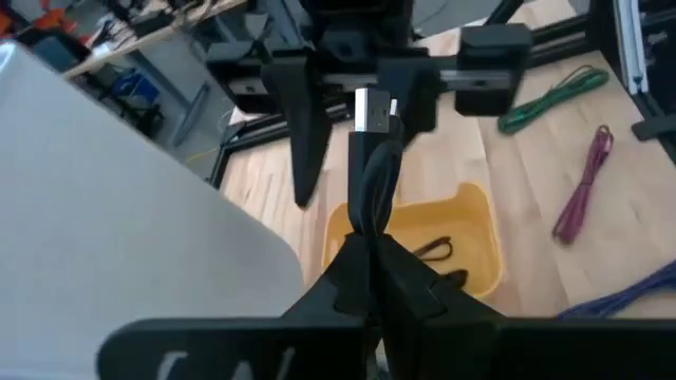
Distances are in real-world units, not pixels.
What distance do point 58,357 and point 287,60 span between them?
0.19 metres

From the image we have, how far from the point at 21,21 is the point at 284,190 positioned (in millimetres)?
2627

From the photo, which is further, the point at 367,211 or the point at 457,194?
the point at 457,194

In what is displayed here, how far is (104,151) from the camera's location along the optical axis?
0.17 m

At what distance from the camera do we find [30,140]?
5.53 inches

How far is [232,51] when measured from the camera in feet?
0.69

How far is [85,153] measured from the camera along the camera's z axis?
0.16m

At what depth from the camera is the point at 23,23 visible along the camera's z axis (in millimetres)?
2114

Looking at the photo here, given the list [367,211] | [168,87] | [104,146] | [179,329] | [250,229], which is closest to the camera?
[179,329]

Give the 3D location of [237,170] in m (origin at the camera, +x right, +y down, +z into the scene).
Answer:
(-0.227, -0.050, 0.748)

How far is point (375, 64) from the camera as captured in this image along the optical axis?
0.20 meters

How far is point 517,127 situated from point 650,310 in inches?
11.21

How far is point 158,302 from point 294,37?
2164 millimetres

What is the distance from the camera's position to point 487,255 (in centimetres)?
42.0

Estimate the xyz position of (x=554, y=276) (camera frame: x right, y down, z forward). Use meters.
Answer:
(0.244, 0.095, 0.389)

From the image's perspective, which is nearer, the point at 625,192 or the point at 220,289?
the point at 220,289

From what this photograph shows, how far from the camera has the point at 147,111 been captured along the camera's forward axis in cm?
296.4
